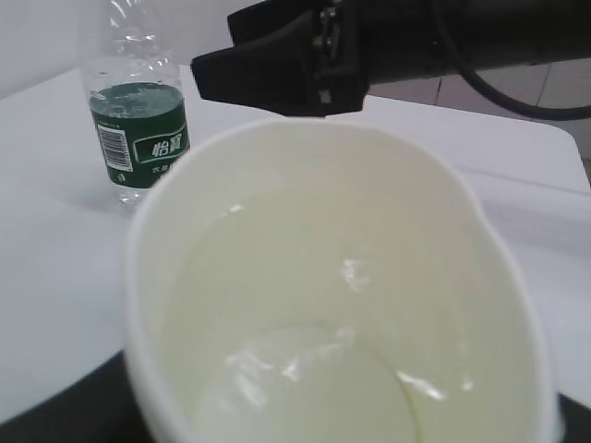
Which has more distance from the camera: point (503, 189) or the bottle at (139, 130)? point (503, 189)
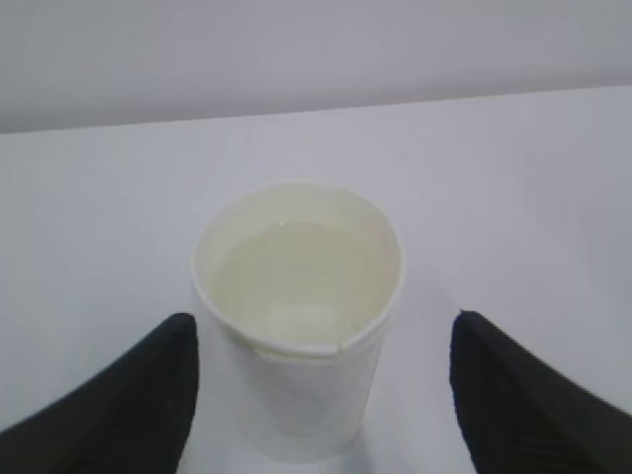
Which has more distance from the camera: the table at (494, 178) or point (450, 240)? table at (494, 178)
